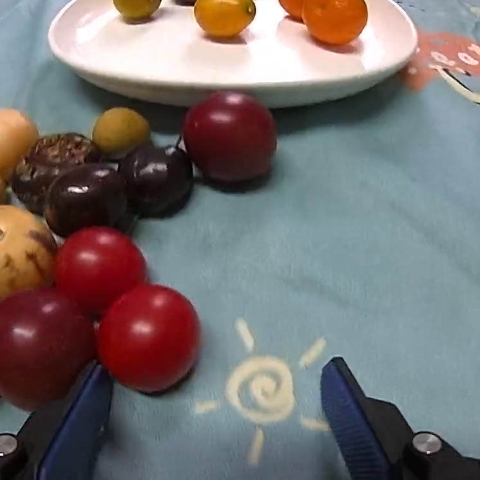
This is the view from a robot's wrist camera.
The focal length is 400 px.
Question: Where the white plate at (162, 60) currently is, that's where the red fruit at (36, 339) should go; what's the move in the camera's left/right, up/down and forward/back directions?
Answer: 0.015 metres right / 0.153 metres up / 0.130 metres forward.

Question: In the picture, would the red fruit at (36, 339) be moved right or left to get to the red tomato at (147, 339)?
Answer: Right.

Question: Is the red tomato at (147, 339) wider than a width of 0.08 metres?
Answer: No.

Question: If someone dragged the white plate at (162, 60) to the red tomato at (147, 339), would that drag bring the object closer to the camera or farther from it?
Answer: Closer.

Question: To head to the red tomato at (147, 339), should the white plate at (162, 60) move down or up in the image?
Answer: Down.

